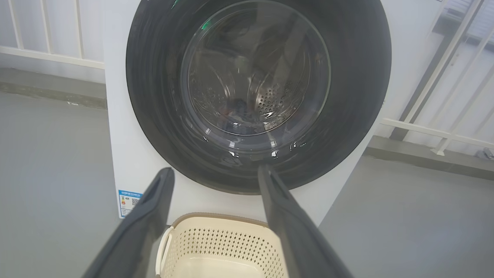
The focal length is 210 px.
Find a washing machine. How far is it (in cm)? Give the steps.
Location: (258, 68)
Opposite edges: (107, 103), (383, 103)
Size in pixels = 383 - 107 = 276 px
Actual size ~ 53.6 cm
Distance = focal length * actual size / size in pixels = 210 * 53.6 / 276 = 40.8 cm
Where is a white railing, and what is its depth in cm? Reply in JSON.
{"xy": [67, 57], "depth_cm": 102.1}
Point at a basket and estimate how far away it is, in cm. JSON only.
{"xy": [219, 252], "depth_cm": 55.6}
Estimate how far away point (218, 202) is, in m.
0.561
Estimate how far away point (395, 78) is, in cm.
40.5
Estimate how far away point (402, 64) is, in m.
0.394
